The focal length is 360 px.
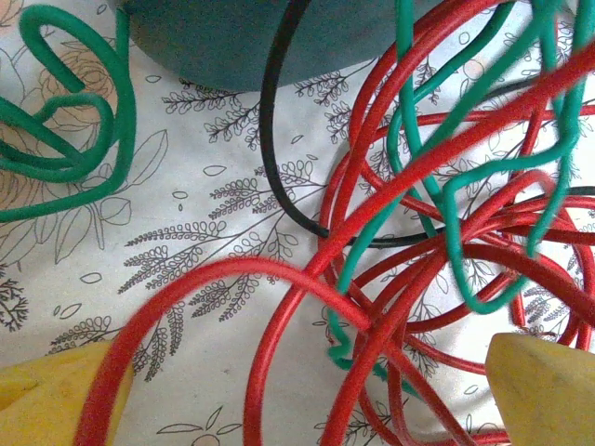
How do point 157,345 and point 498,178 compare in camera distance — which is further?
point 498,178

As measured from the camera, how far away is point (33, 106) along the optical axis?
109 mm

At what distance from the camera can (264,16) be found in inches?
3.03

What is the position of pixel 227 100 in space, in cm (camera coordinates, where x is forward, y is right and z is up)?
(12.0, -2.4, 4.1)

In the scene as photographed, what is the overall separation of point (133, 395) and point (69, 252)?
0.044 meters

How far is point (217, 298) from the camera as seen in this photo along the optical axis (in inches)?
4.24

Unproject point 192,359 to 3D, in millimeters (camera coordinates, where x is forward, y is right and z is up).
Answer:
(103, -31, -39)

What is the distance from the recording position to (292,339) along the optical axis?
109mm

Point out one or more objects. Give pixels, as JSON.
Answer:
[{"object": "black cable", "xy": [270, 139]}]

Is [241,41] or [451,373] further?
[451,373]

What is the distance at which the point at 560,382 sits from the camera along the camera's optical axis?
68mm

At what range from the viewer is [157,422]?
99 millimetres

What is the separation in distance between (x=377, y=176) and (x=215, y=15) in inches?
2.49

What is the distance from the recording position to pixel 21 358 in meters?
0.096

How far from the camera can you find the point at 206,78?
106 millimetres

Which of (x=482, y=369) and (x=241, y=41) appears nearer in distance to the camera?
(x=241, y=41)

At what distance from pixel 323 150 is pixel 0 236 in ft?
0.325
